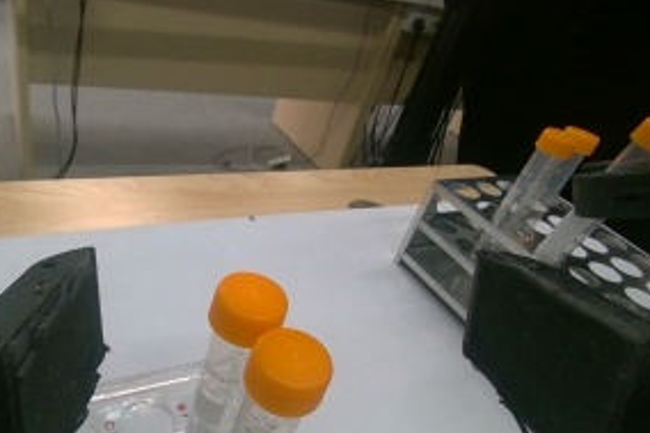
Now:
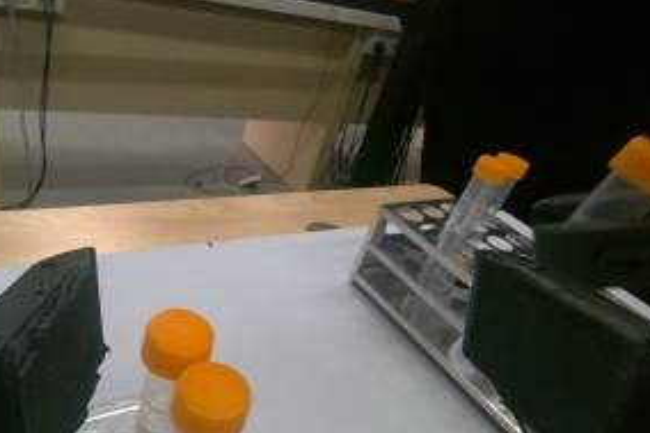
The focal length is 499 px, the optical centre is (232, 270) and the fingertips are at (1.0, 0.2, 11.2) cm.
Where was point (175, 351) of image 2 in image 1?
[249, 316]
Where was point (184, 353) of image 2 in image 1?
[258, 318]
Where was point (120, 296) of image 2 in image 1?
[162, 268]
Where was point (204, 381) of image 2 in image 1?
[283, 347]
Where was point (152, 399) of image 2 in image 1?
[216, 368]
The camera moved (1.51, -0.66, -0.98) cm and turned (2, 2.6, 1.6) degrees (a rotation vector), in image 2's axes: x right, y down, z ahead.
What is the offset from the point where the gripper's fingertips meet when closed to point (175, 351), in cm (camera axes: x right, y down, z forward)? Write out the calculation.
In image 1: (249, 316)
Lens distortion: small
With the camera's turn undone = (249, 316) rotated by (-2, -2.6, -1.6) degrees = (228, 333)
Parallax in x = 228 - 175 = 53 px
Pixels from centre = 228 - 232 = -4 px
Depth = (focal length × move right - pixels from centre × move ahead) / parallax = (499 × 1.51 - (-4) × (-0.98)) / 53 = (753.49 - 3.92) / 53 = 749.57 / 53 = 14.1 cm
Right of the camera = (x - centre x) × depth / focal length = (175 - 232) × 14.1 / 499 = -1.6 cm
Down from the camera = (y - centre y) × depth / focal length = (351 - 270) × 14.1 / 499 = 2.3 cm
From the fingertips = (right, down, depth) - fingertips = (-1.6, 2.3, 14.1) - (1.0, 0.2, 11.2) = (-2.6, 2.1, 2.9) cm
Between the fingers? no
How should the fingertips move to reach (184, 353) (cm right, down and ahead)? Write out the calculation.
In image 1: (258, 318)
Lens distortion: small
With the camera's turn undone = (258, 318) rotated by (-2, -2.6, -1.6) degrees = (237, 335)
Parallax in x = 237 - 184 = 53 px
Pixels from centre = 237 - 232 = 5 px
Depth = (focal length × move right - pixels from centre × move ahead) / parallax = (499 × 1.51 - 5 × (-0.98)) / 53 = (753.49 - (-4.9)) / 53 = 758.39 / 53 = 14.3 cm
Right of the camera = (x - centre x) × depth / focal length = (184 - 232) × 14.3 / 499 = -1.4 cm
Down from the camera = (y - centre y) × depth / focal length = (353 - 270) × 14.3 / 499 = 2.4 cm
From the fingertips = (right, down, depth) - fingertips = (-1.4, 2.4, 14.3) - (1.0, 0.2, 11.2) = (-2.4, 2.2, 3.1) cm
Between the fingers? no
